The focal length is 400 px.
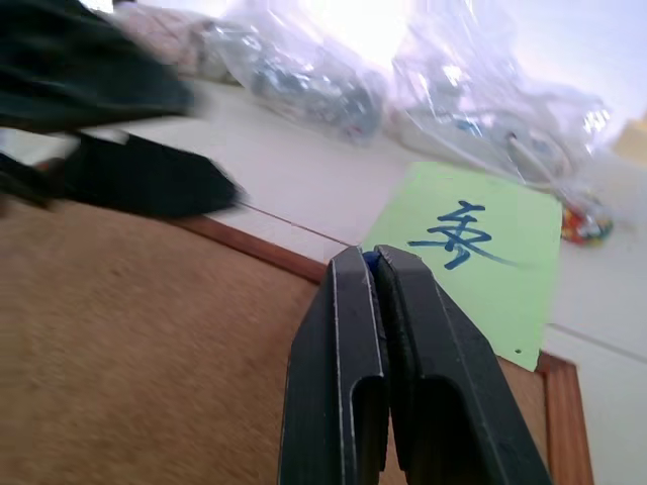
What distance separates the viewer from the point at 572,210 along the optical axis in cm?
34.8

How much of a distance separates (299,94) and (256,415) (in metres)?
0.38

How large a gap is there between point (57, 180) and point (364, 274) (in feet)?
0.31

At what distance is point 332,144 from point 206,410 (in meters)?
0.33

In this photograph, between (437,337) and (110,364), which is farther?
(110,364)

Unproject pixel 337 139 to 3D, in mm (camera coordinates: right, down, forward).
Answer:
(21, -115, 454)

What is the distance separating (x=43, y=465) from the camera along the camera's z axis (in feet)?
0.48

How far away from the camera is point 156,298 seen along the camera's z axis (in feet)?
0.72

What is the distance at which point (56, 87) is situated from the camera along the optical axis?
0.10 meters

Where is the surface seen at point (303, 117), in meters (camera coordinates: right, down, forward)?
(-0.018, -0.147, 0.473)

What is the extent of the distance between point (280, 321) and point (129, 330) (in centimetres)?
7.7

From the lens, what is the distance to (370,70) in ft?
1.58

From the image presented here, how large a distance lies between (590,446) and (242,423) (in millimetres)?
176

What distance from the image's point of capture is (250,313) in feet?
0.73

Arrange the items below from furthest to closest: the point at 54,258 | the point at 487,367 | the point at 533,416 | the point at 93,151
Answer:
the point at 54,258, the point at 533,416, the point at 93,151, the point at 487,367

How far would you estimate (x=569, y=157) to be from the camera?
16.25 inches

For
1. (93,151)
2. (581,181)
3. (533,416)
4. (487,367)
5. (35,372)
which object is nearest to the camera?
(487,367)

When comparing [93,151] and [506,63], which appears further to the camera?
[506,63]

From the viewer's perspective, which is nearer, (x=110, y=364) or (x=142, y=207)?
(x=142, y=207)

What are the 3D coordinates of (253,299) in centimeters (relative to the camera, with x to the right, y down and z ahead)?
(-3.8, 3.4, 23.0)

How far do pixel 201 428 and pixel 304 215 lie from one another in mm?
186

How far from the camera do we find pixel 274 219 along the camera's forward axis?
0.31m

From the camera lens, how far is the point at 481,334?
0.07 metres
